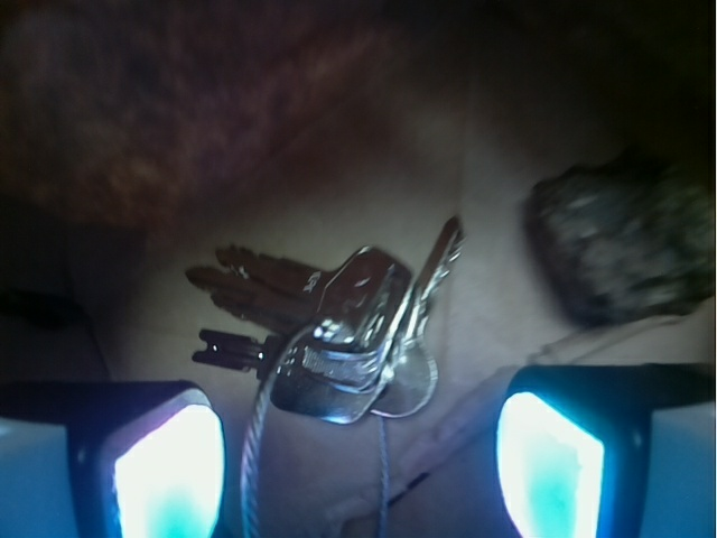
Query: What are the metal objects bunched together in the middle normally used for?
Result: Opening and closing locks
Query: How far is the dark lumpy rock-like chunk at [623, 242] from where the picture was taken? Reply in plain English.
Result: Estimated at 2.4 in.
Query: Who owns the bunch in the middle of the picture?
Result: I can't tell from the photo who owns it.
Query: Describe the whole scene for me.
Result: A bunch of metal keys on a thin wire cable lies on a pale surface in dim light. A dark, rough, lumpy chunk sits to the right, and a blurry brownish area fills the upper left. Two gripper fingers with bright bluish-white glowing patches show at the bottom corners.
